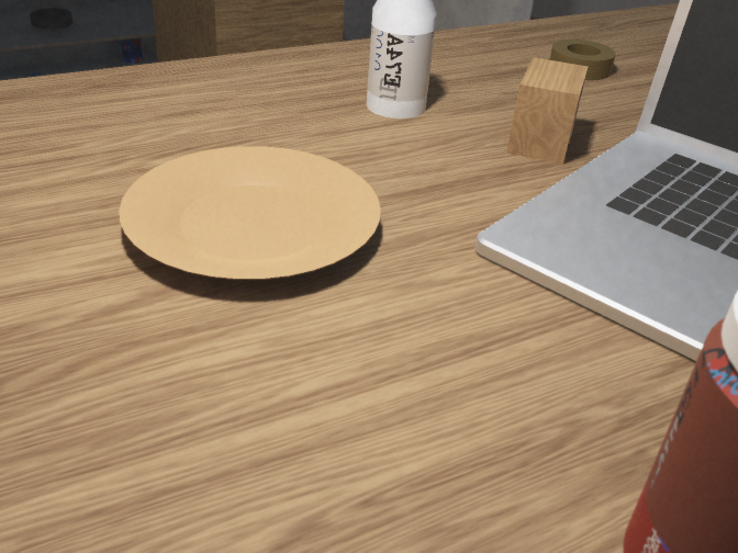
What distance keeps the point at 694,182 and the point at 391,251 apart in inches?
9.10

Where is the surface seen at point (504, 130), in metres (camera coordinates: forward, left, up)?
(0.628, -0.110, 0.119)

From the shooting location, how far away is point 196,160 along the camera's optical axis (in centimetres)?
52.1

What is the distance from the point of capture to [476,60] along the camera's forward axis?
2.481 ft

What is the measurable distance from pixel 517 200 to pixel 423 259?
0.347 ft

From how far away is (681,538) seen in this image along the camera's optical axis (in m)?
0.26

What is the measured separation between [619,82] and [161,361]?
0.54m

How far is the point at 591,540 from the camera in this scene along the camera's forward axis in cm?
31.2

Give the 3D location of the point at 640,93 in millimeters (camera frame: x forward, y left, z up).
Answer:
(712, -248, 167)

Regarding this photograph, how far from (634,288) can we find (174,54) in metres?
1.64

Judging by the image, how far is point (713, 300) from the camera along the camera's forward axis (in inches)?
17.03

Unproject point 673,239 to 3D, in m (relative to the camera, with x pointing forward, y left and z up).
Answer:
(0.482, -0.188, 0.023)

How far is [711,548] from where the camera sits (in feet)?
0.82

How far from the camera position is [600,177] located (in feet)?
1.79

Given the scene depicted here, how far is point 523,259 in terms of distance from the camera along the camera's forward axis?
454mm

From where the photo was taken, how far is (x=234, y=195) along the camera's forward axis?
1.662 ft
